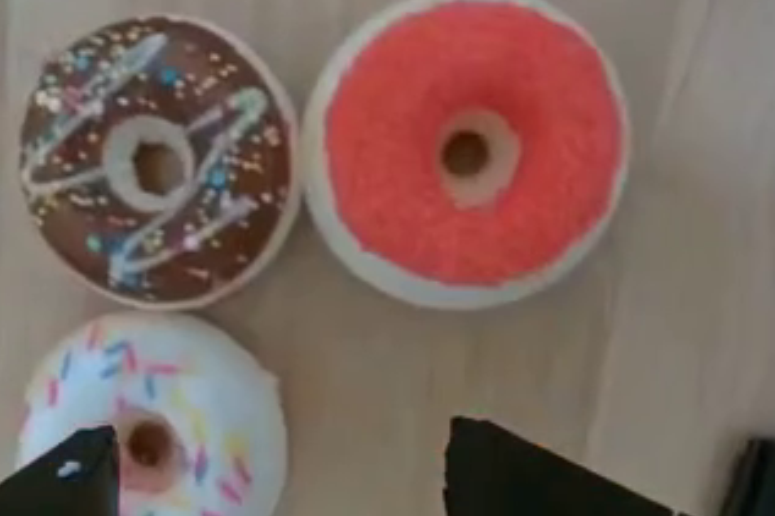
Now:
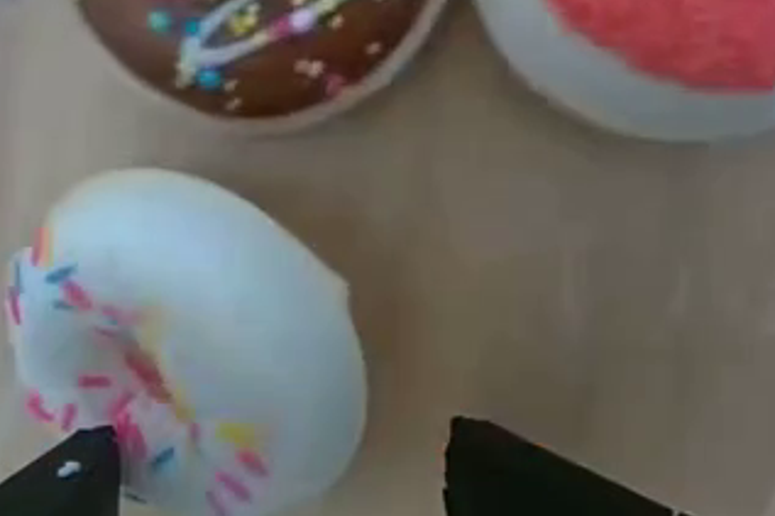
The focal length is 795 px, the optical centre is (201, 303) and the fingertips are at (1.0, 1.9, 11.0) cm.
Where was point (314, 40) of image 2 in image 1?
[201, 255]
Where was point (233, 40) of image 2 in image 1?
[146, 256]
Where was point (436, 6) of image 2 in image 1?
[285, 227]
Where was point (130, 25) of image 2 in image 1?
[76, 246]
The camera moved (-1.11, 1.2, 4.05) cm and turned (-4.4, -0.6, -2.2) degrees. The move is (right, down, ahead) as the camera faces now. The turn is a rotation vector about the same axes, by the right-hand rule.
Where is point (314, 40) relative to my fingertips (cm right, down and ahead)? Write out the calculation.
In image 1: (201, 255)
Lens distortion: small
With the camera's turn undone = (201, 255) rotated by (4.4, 0.6, 2.2) degrees = (212, 194)
Disparity in y = 194 - 40 = 154 px
Pixels from centre = 194 - 303 = -109 px
Depth = (focal length * move down - pixels from centre * move ahead) / disparity = (795 * 1.2 - (-109) * 4.05) / 154 = (954 - (-441.45)) / 154 = 1395.45 / 154 = 9.1 cm
Right of the camera = (x - centre x) * depth / focal length = (314 - 201) * 9.1 / 795 = 1.3 cm
Down from the camera = (y - centre y) * depth / focal length = (40 - 303) * 9.1 / 795 = -3.0 cm
Offset = (right, down, depth) - fingertips = (1.3, -3.0, 9.1) - (1.0, 1.9, 11.0) = (0.3, -4.9, -1.9) cm
If I closed now, would that point be between the fingertips? no
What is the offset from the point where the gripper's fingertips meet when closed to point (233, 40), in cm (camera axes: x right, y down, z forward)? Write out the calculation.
In image 1: (146, 256)
Lens distortion: small
With the camera's turn undone = (146, 256) rotated by (4.4, 0.6, 2.2) degrees = (157, 192)
Disparity in y = 192 - 40 = 152 px
Pixels from centre = 192 - 303 = -111 px
Depth = (focal length * move down - pixels from centre * move ahead) / disparity = (795 * 1.2 - (-111) * 4.05) / 152 = (954 - (-449.55)) / 152 = 1403.55 / 152 = 9.2 cm
Right of the camera = (x - centre x) * depth / focal length = (233 - 201) * 9.2 / 795 = 0.4 cm
Down from the camera = (y - centre y) * depth / focal length = (40 - 303) * 9.2 / 795 = -3.0 cm
Offset = (right, down, depth) - fingertips = (0.4, -3.0, 9.2) - (1.0, 1.9, 11.0) = (-0.6, -4.9, -1.8) cm
If I closed now, would that point be between the fingertips? no
